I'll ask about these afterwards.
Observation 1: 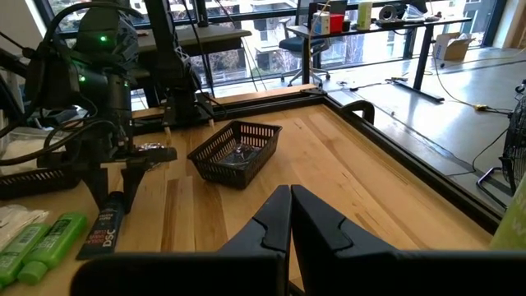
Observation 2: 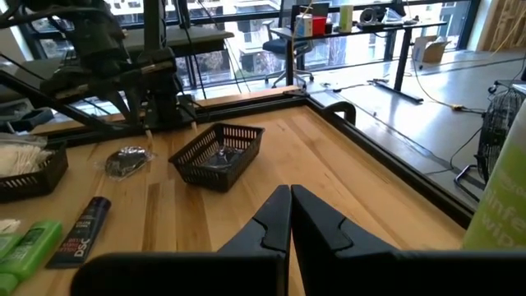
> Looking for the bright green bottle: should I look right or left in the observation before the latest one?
left
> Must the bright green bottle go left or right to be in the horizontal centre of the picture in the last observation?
right
